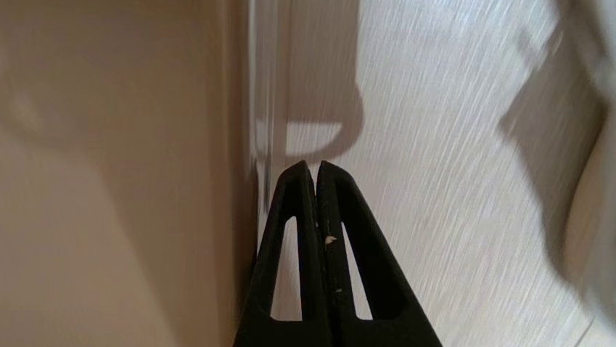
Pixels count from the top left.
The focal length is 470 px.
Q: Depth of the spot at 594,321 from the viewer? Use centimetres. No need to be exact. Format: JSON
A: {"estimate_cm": 25}
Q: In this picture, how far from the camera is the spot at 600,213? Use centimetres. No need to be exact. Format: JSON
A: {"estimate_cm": 21}
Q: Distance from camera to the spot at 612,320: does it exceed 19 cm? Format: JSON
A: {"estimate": true}
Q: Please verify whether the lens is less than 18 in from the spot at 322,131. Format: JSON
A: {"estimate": true}
